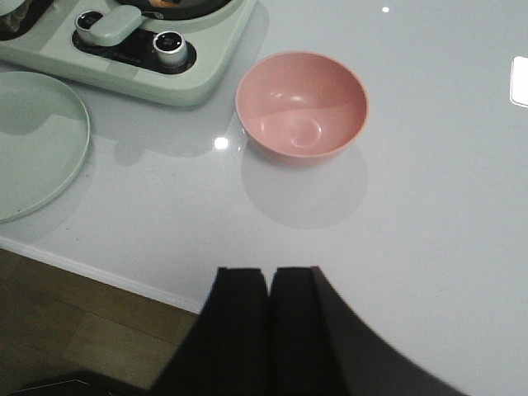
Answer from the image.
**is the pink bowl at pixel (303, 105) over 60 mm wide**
yes

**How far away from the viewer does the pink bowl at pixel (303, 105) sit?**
It's roughly 17.5 in from the lens.

